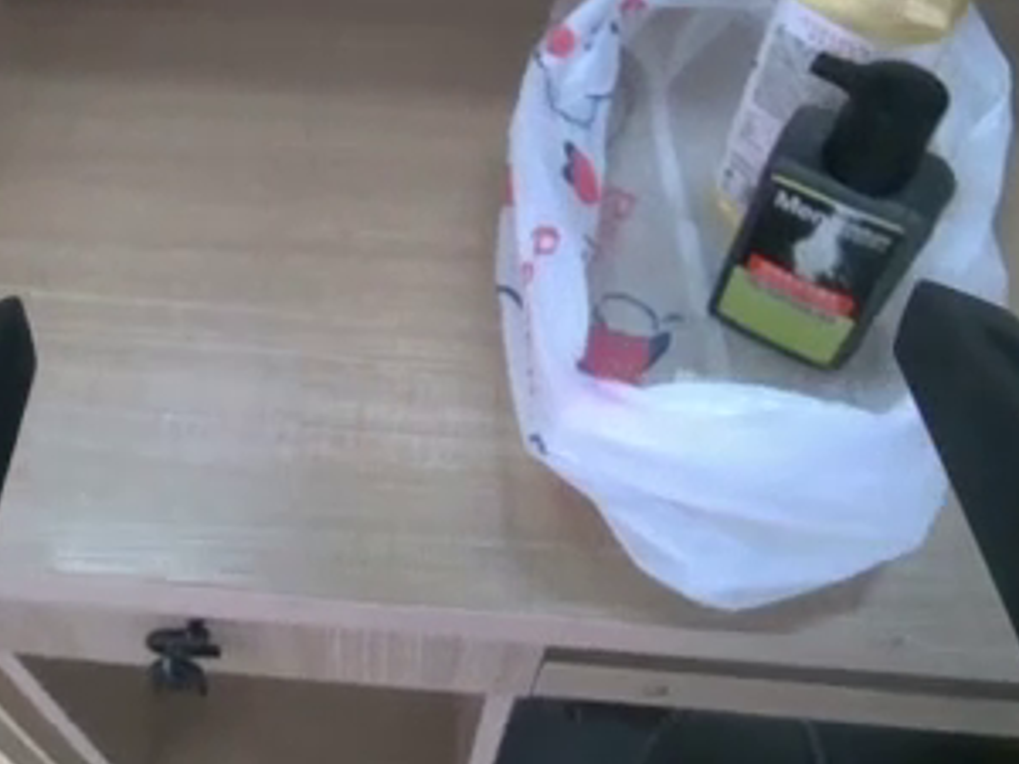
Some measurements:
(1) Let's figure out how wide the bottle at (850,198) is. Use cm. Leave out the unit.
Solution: 6.2
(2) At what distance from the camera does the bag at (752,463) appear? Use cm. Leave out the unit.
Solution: 35.9
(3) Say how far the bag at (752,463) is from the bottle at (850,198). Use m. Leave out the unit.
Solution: 0.110
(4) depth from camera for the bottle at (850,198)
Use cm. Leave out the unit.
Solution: 39.7
